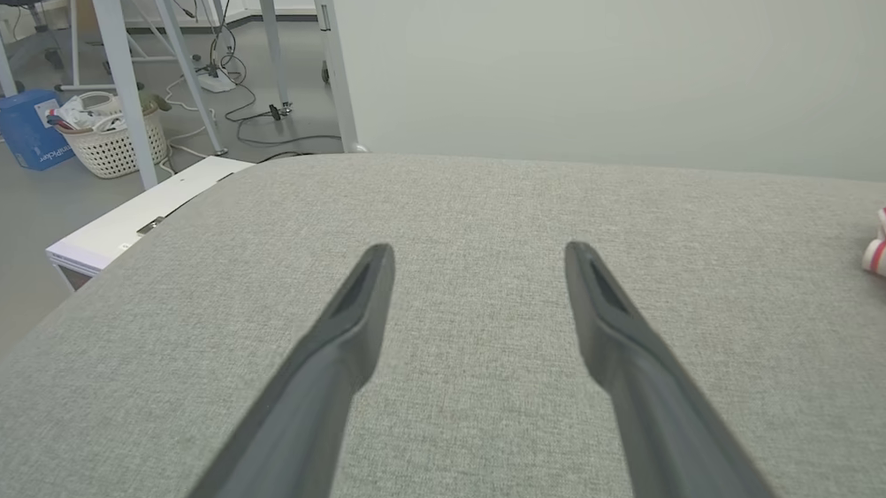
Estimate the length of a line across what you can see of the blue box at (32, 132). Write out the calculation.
True span: about 21.2 cm
Opposite edges: (19, 93), (45, 169)
Span in pixels = sqrt((45 - 19)^2 + (169 - 93)^2) = 80 px
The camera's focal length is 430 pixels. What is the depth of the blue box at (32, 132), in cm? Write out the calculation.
Distance from the camera = focal length * true span / span in pixels = 430 * 21.2 / 80 = 114.0 cm
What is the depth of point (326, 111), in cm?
153.6
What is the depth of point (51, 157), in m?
1.192
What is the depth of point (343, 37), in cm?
61.1
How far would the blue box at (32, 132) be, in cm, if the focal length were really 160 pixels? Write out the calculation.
Distance from the camera = focal length * true span / span in pixels = 160 * 21.2 / 80 = 42.4 cm
